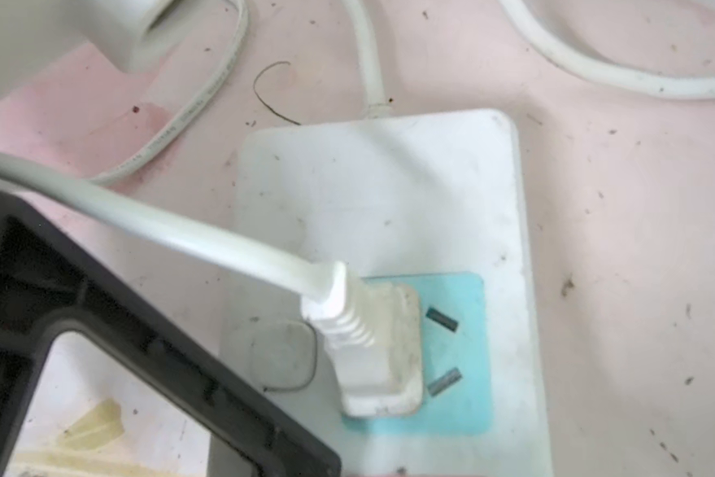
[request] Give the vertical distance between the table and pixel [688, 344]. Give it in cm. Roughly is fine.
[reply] 0 cm
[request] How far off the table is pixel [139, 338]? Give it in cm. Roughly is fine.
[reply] 7 cm
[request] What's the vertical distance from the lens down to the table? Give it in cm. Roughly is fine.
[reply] 16 cm
